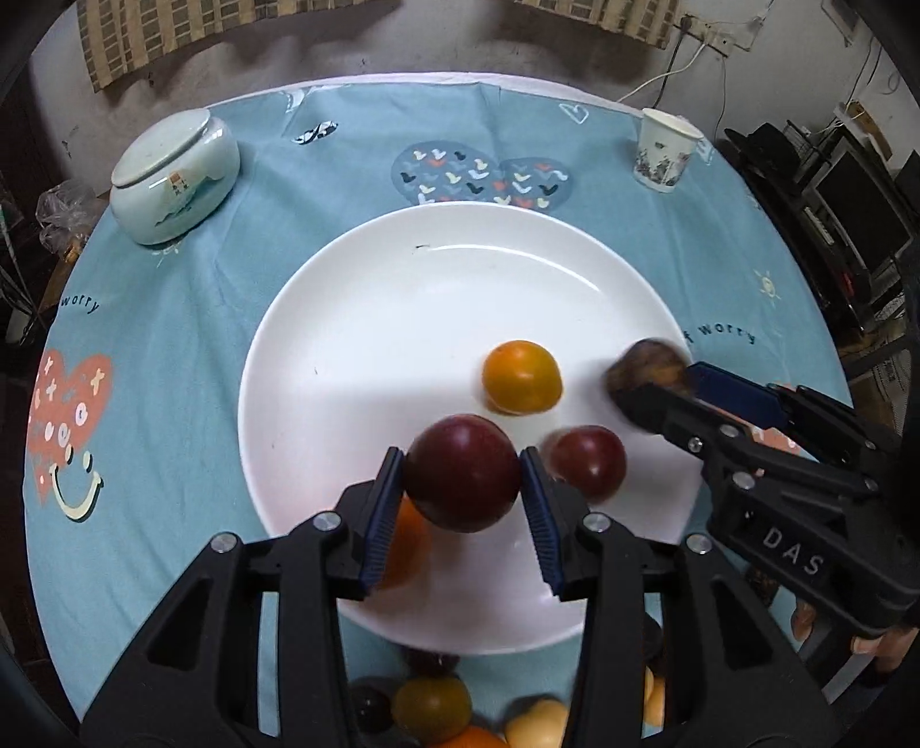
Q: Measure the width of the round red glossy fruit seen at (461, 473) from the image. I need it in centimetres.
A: Approximately 3.8 centimetres
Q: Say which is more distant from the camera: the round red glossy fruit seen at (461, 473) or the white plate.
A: The white plate
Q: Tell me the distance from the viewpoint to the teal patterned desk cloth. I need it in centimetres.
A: Approximately 15.5 centimetres
